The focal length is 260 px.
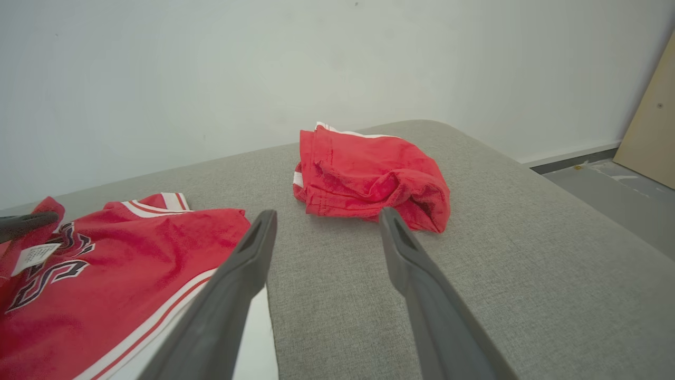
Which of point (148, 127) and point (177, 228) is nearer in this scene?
point (177, 228)

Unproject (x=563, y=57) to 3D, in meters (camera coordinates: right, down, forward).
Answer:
(0.628, -0.366, 0.681)

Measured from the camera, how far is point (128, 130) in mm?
557

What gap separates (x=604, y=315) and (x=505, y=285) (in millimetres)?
66

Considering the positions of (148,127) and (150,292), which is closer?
(150,292)

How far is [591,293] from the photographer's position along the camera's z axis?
189 mm

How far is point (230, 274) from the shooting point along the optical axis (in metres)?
0.079

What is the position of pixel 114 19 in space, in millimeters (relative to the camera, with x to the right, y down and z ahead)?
(-416, -321, 457)

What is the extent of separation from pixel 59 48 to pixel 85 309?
565 mm

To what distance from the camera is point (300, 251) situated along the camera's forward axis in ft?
0.787

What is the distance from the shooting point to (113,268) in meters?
0.215

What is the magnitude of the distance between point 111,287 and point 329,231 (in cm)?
18.5

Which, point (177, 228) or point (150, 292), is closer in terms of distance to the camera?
point (150, 292)

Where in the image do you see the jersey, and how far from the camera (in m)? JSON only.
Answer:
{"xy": [132, 254], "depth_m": 0.226}

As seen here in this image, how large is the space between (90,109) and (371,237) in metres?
0.652

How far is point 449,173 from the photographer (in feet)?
1.087

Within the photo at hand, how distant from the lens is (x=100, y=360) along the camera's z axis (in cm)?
17.3

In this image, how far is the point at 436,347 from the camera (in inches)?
2.40
